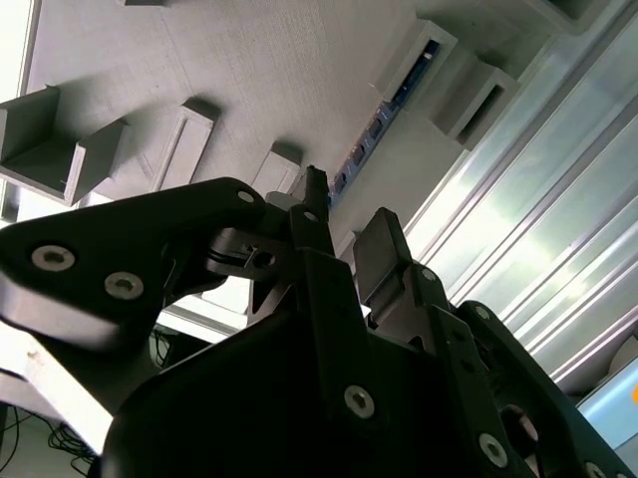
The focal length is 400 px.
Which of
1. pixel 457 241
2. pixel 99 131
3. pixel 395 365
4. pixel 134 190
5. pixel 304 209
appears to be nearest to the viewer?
pixel 395 365

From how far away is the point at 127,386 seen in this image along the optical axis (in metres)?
0.064

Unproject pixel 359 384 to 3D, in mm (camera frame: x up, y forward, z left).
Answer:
(-25, 67, -7)

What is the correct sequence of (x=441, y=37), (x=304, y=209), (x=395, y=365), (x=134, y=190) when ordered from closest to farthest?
(x=395, y=365)
(x=304, y=209)
(x=441, y=37)
(x=134, y=190)

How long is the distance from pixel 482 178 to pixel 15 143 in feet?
0.775

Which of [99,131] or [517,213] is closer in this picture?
[99,131]

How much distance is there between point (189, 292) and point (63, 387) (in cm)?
3.9

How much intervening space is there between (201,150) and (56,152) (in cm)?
7.5

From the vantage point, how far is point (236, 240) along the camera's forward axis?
3.97 inches

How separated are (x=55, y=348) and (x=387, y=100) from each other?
0.155m

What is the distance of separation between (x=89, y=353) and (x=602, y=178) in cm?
26.2

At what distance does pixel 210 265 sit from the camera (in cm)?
10.2

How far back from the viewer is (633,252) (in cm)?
25.0

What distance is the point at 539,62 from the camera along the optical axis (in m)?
0.192

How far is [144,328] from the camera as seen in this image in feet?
0.219

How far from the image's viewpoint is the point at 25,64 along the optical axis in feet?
0.622

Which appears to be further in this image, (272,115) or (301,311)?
(272,115)

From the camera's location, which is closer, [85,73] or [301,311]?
[301,311]

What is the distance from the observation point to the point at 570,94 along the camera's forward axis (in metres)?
0.200

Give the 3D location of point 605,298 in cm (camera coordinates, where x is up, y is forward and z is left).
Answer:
(-4.3, 27.0, -19.9)

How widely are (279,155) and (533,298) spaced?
20.0cm

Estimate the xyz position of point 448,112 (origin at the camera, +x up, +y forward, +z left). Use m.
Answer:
(0.060, 0.190, -0.063)

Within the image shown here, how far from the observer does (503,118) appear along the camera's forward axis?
20.6 centimetres
